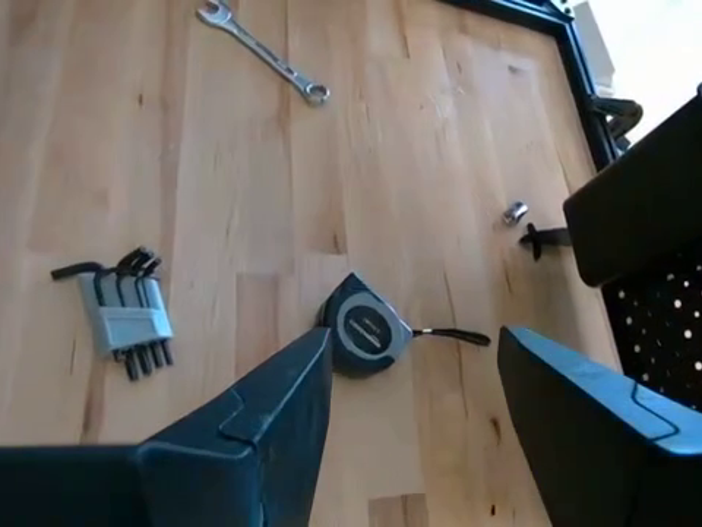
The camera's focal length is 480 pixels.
farther item, the small round tape measure at (369,330) vs point (338,182) - Point (338,182)
farther item, point (376,505) vs point (326,237) - Point (326,237)
farther item, point (182,25) vs point (142,417) - Point (182,25)
farther item, point (323,54) vs point (252,426) - Point (323,54)
Distance (the small round tape measure at (369,330), point (338,182)) - 6 inches
true distance point (323,54) to point (142,417) - 14 inches
